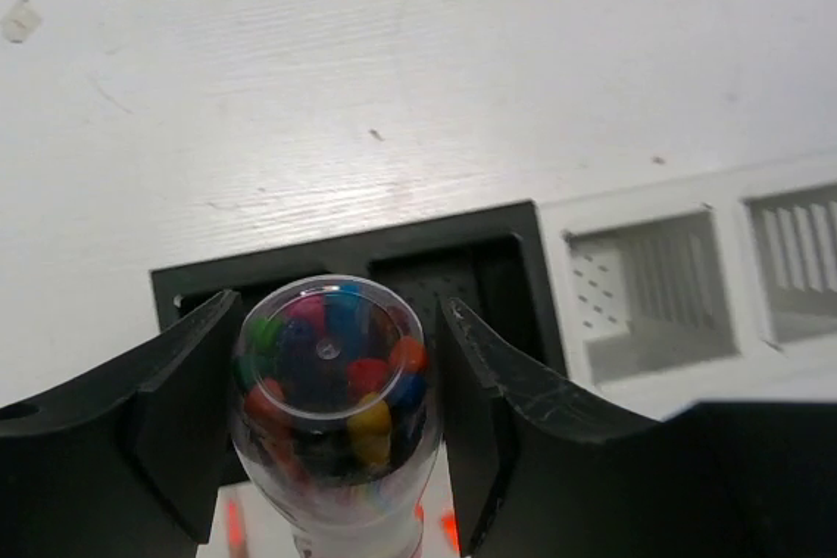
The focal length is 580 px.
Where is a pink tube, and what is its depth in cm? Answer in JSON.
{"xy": [328, 430], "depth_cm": 11.4}
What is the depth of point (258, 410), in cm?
11.9
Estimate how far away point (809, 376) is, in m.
0.28
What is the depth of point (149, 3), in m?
0.41
